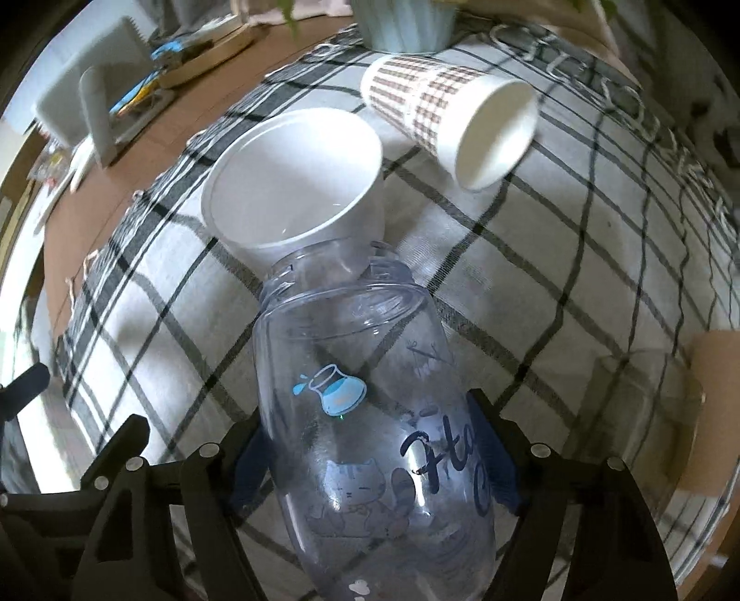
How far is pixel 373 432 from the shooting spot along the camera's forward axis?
0.224 ft

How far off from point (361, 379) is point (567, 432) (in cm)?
11.7

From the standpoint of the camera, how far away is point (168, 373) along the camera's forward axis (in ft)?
0.44

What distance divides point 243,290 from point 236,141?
78 mm

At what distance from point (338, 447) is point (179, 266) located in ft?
0.50

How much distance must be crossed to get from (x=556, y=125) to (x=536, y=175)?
8.1 centimetres

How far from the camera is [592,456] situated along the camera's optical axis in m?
0.11

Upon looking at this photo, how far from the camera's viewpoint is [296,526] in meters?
0.06

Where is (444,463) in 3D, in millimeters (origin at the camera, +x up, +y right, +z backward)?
(-39, 19, -68)

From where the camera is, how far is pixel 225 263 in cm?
14.5

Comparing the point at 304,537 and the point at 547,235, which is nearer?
the point at 304,537

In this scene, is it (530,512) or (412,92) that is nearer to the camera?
(530,512)

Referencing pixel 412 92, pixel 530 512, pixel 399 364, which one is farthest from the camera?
pixel 412 92

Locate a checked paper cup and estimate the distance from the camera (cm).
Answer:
(444, 107), 9.9 cm

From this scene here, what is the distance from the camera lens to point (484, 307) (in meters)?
0.13

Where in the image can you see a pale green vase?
(402, 23)

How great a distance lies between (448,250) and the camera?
0.14 m

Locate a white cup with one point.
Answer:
[295, 179]

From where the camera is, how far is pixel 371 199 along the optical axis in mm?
83

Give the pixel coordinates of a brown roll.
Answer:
(712,411)

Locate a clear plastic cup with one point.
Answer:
(370, 415)

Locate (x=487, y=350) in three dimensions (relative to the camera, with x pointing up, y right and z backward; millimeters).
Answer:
(-15, 53, -125)
